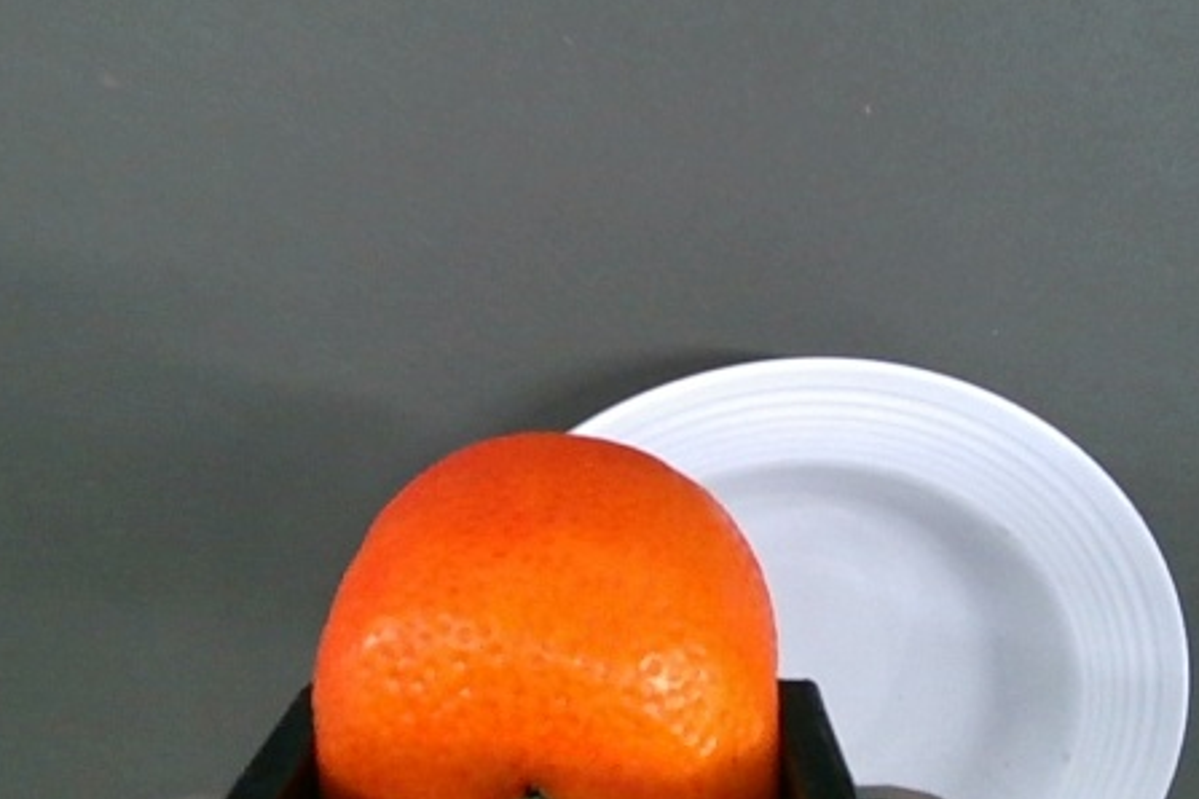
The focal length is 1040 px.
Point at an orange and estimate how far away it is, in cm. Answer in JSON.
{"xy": [545, 693], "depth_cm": 12.1}
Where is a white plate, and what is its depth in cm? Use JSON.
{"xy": [975, 591], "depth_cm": 29.9}
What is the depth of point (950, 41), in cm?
27.2
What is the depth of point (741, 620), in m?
0.134
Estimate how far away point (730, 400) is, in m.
0.264
